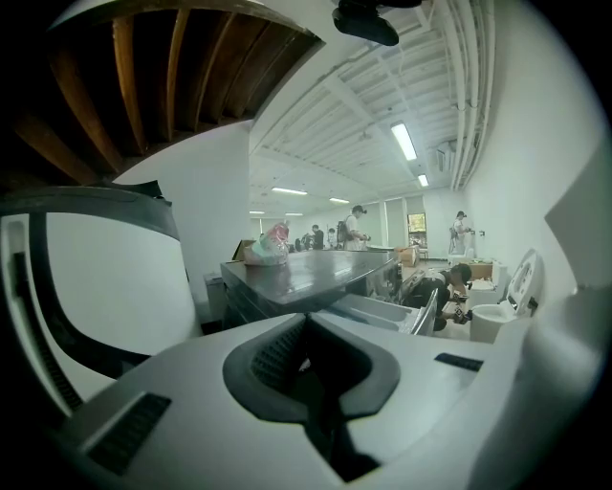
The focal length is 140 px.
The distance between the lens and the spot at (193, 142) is 111.2 centimeters.
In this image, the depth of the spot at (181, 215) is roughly 118.2 centimeters.
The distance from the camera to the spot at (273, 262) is 49.8 centimeters.
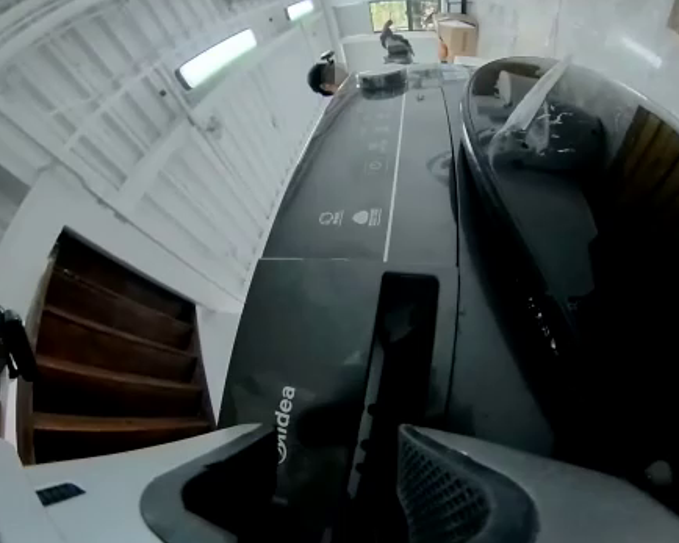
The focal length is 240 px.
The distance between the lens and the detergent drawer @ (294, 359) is 10.5 centimeters.
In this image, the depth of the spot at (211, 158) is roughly 214.7 centimeters.
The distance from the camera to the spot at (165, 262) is 151.4 centimeters.
